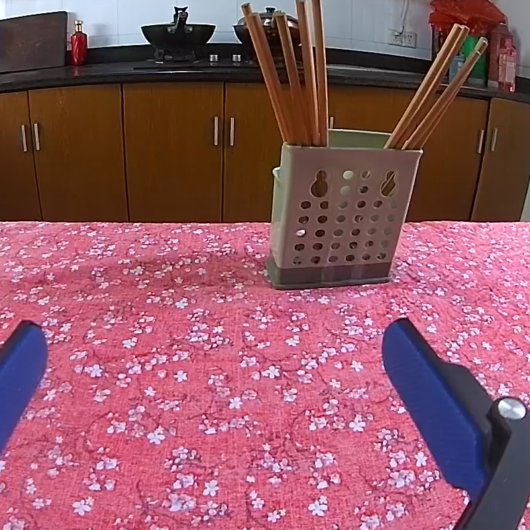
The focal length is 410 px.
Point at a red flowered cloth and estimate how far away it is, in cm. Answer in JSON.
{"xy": [216, 454], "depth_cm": 21.7}
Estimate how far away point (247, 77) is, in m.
1.449
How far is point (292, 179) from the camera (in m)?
0.345
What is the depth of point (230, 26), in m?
1.909
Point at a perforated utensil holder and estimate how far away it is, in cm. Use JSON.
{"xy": [342, 200], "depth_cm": 35.7}
